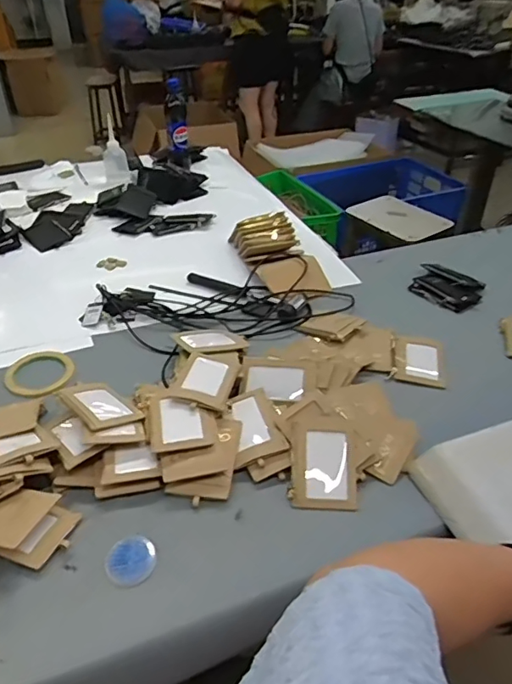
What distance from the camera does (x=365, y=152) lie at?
8.360 feet

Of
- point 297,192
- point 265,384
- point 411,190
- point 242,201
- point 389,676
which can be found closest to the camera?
point 389,676

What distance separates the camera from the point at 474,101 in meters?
2.127

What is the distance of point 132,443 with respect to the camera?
625 mm

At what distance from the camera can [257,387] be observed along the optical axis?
29.11 inches

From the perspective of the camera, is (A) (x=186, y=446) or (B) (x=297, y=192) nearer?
(A) (x=186, y=446)

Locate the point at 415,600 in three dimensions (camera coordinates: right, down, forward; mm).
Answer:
(92, 149, 299)

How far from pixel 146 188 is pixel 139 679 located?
1.021 m

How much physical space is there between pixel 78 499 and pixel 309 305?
1.671 feet

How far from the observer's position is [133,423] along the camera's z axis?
637mm

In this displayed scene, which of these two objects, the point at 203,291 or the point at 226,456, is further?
the point at 203,291

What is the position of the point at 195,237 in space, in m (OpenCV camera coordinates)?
(-0.135, -0.233, 1.153)

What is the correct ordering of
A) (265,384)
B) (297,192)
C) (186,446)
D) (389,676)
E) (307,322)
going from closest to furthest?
(389,676)
(186,446)
(265,384)
(307,322)
(297,192)

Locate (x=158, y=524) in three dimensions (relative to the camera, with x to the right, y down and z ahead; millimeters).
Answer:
(-108, 202, 574)

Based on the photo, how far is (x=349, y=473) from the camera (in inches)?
24.19

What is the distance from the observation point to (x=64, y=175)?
4.573 ft

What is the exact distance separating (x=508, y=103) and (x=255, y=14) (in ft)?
4.035

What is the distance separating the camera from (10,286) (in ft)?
3.286

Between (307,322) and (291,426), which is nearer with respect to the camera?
(291,426)

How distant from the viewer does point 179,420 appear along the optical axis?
638 millimetres

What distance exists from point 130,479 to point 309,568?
0.225 m

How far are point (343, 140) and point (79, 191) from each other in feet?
5.447

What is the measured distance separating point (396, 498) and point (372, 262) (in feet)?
2.089
